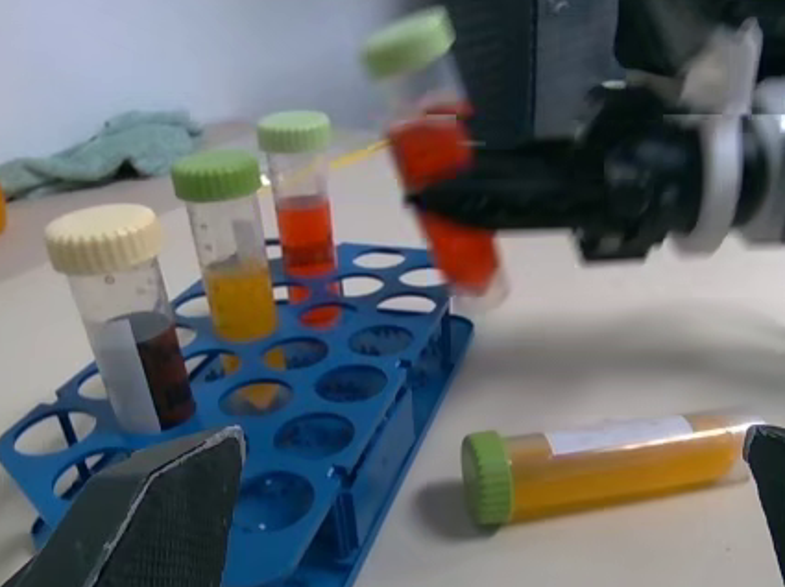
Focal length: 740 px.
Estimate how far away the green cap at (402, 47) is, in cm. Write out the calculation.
Physical span ≈ 3.7 cm
Endpoints: (366, 66), (451, 23)
Apparent span = sqrt((451 - 366)^2 + (66 - 23)^2) = 95 px
Distance from the camera = focal length * physical span / apparent span = 740 * 3.7 / 95 = 28.8 cm
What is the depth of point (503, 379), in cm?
36.0
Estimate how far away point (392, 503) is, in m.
0.282
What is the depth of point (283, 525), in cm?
22.0
